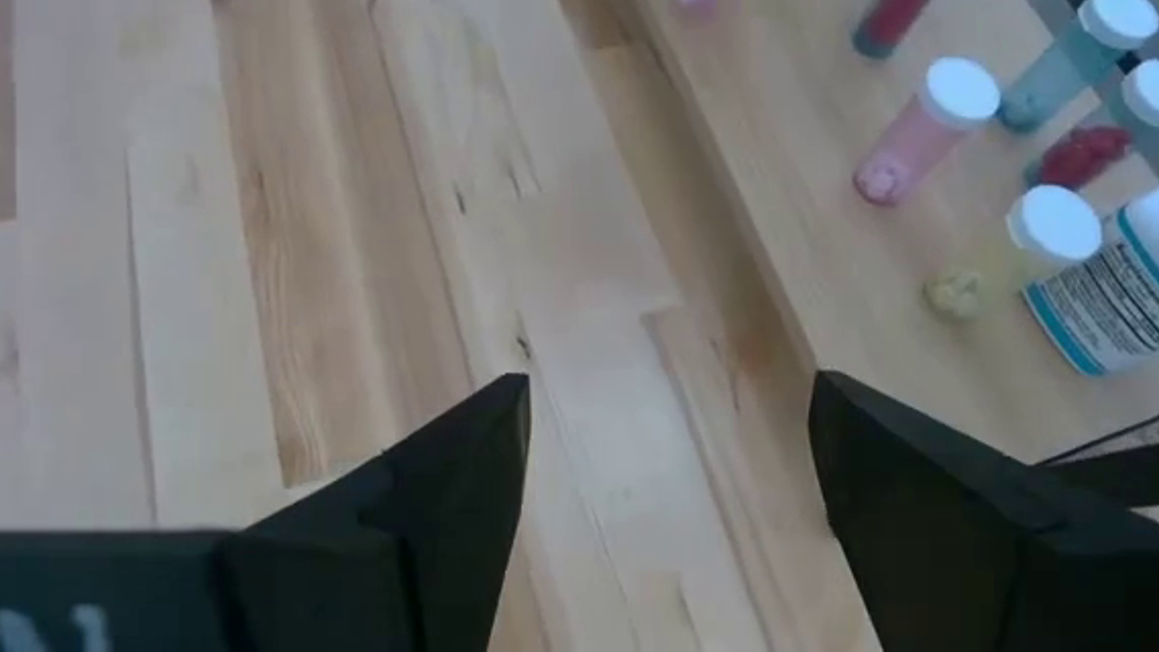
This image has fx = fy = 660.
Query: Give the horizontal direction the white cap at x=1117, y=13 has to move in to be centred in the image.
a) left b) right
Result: a
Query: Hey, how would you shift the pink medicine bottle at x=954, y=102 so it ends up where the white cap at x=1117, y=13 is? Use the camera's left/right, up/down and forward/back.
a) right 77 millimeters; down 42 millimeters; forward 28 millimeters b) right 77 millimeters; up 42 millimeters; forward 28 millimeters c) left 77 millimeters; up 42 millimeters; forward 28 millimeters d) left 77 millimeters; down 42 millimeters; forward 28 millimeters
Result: b
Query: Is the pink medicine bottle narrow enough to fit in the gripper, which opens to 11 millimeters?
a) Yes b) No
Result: b
